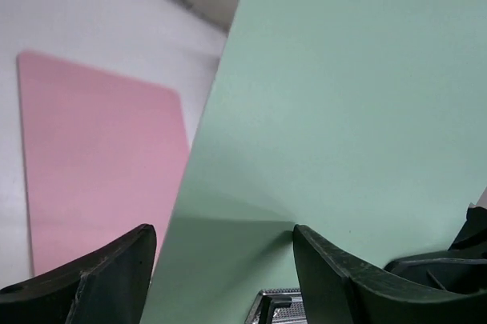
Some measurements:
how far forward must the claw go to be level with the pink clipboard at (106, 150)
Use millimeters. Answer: 204 millimeters
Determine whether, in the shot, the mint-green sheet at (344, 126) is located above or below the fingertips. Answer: above
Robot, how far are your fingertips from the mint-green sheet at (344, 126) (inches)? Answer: 2.9 inches
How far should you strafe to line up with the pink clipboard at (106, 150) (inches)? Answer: left by 6.0 inches
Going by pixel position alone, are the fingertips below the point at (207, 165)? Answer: yes
